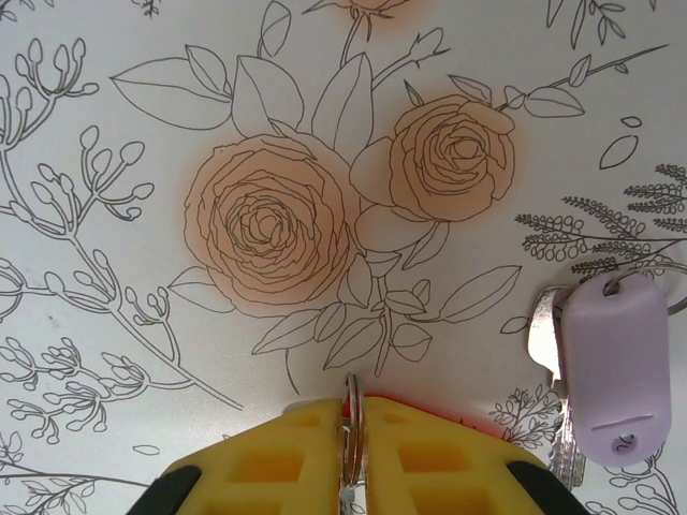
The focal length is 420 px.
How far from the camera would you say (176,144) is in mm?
90

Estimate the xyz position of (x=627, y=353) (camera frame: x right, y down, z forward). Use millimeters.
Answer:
(61, 21, 91)

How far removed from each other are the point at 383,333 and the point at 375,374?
0.011 m

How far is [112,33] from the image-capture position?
0.086 metres

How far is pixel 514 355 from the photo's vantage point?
3.81 inches

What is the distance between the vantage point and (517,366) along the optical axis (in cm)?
9.7

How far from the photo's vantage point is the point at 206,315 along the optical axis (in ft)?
0.324

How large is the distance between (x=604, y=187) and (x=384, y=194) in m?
0.046

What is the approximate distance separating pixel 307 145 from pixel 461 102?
0.108 feet

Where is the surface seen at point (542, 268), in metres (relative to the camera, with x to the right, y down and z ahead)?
(0.043, 0.003, 0.092)

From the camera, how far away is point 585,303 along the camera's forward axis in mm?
88

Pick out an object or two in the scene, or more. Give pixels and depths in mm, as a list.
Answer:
- lilac tag [607, 370]: 92 mm
- flowered table [268, 214]: 92 mm

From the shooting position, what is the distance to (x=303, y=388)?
10.2 centimetres

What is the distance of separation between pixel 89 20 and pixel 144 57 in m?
0.013

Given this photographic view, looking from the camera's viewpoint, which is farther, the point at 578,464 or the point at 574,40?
the point at 578,464

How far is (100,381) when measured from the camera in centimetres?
10.4
